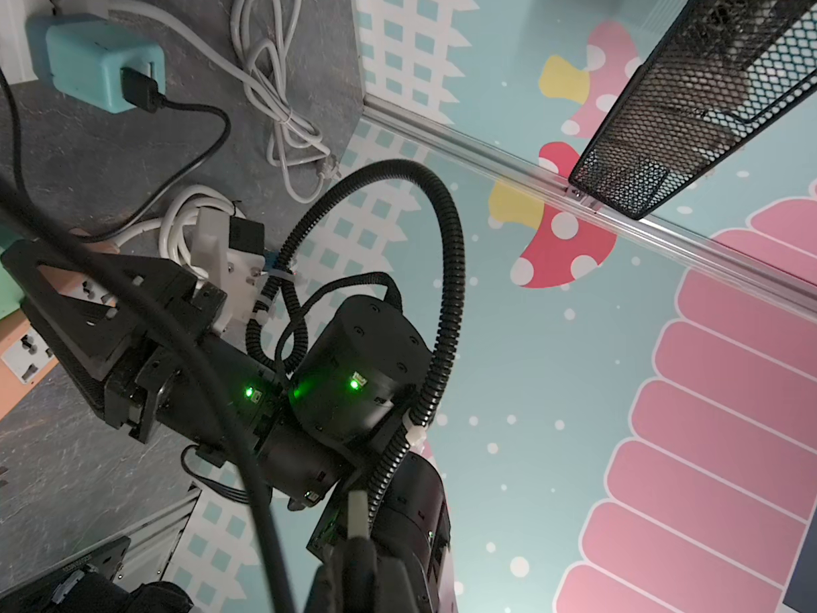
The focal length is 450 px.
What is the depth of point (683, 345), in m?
0.77
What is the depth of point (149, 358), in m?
0.22
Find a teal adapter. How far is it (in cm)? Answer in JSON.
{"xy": [80, 47], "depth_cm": 20.2}
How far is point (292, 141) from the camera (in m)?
0.52
